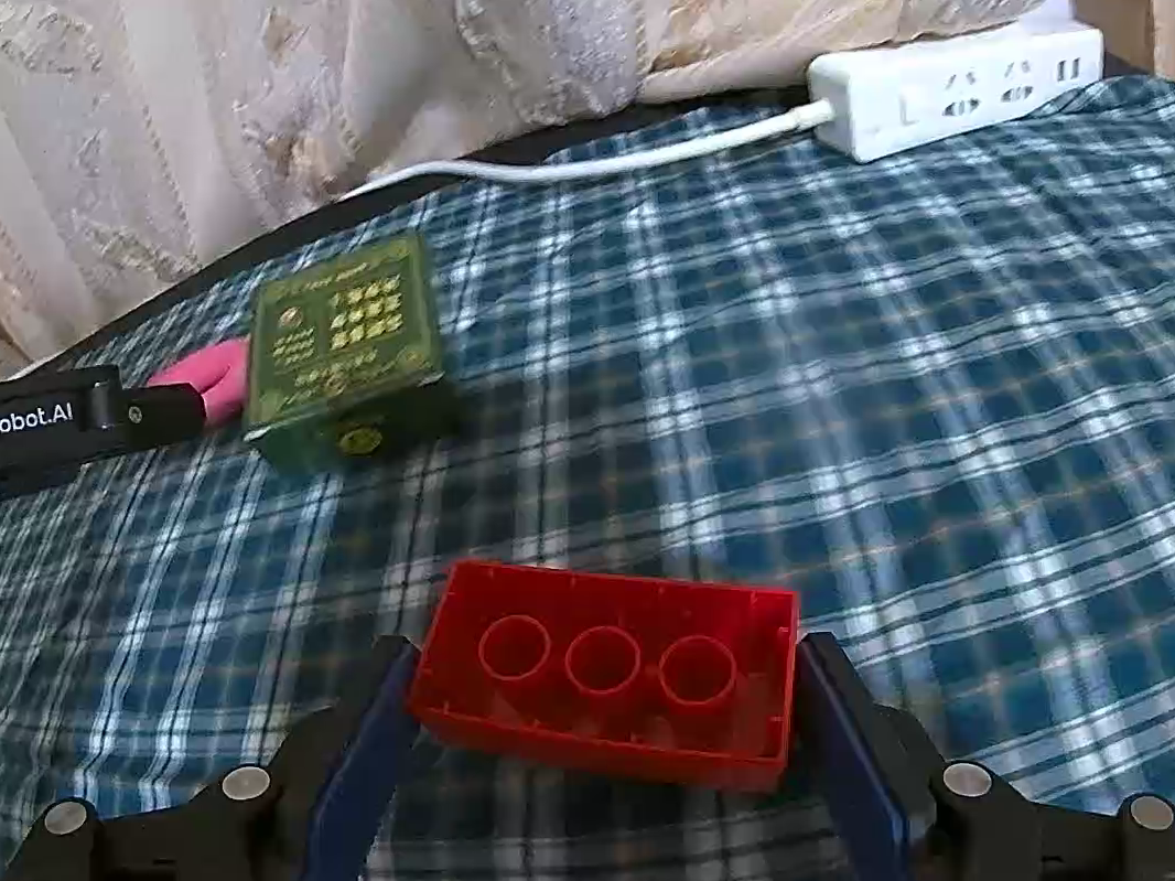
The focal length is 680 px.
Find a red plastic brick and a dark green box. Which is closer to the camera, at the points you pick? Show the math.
Red plastic brick: at (653, 679), depth ≈ 10.9 cm
Dark green box: at (346, 345), depth ≈ 19.3 cm
Depths: 10.9 < 19.3
Closer: red plastic brick
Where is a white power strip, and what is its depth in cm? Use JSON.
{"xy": [923, 92], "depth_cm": 24.4}
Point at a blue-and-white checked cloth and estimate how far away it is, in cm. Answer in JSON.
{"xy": [1045, 400], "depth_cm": 15.6}
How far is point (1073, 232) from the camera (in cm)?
19.8
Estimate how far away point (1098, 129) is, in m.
0.24
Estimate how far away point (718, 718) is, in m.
0.10
